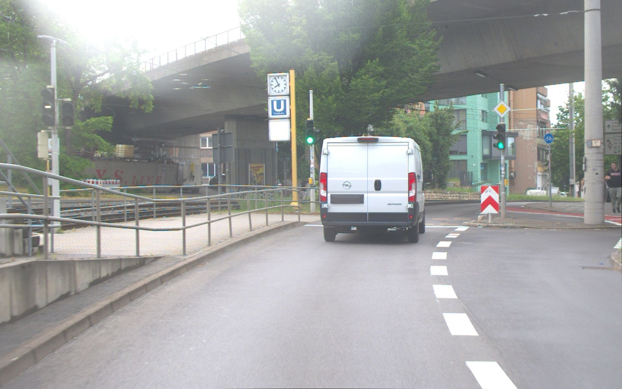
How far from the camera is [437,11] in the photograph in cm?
4431

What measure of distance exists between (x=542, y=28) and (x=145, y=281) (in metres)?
37.2

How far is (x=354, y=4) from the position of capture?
1643 inches

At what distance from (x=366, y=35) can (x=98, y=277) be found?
88.2 feet

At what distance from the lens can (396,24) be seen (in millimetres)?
39685

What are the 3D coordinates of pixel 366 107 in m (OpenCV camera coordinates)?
(2.06, -2.96, 39.64)

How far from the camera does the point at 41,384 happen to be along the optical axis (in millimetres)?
7782

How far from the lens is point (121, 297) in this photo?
12005 mm

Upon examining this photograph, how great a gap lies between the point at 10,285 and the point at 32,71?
60043 mm

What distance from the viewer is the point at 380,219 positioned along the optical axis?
22318 mm

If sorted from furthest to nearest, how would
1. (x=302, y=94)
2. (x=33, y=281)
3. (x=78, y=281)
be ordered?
(x=302, y=94) → (x=78, y=281) → (x=33, y=281)

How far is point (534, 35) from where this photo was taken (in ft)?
160

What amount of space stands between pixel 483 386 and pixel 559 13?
4076 cm

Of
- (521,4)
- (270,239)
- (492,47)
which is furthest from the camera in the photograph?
(492,47)

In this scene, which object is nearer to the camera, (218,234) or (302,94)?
(218,234)

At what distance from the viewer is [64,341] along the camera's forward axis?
925 cm

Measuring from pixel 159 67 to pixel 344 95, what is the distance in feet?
115

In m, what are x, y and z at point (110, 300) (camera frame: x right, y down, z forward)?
(-2.13, 1.18, 11.92)

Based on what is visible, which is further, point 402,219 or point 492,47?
point 492,47

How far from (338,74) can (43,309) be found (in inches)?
1112

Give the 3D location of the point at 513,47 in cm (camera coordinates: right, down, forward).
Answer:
(924, -641, 5009)

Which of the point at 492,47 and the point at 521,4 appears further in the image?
the point at 492,47

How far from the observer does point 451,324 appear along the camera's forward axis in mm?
11365
